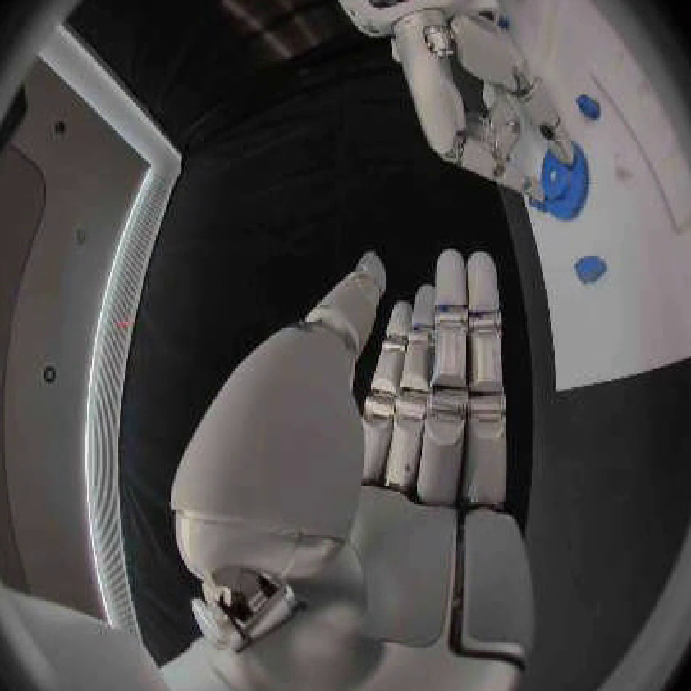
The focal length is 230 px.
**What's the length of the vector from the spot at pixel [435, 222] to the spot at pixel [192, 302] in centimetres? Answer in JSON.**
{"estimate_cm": 97.4}

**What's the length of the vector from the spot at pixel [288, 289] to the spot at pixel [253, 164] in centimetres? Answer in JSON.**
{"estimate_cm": 72.8}

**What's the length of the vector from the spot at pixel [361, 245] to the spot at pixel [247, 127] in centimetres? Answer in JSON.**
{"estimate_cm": 123.6}

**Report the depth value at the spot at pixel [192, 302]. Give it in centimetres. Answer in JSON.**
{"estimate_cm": 84.0}

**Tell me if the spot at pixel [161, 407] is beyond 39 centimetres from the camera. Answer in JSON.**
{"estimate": true}

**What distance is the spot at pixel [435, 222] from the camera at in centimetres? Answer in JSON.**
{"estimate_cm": 61.7}

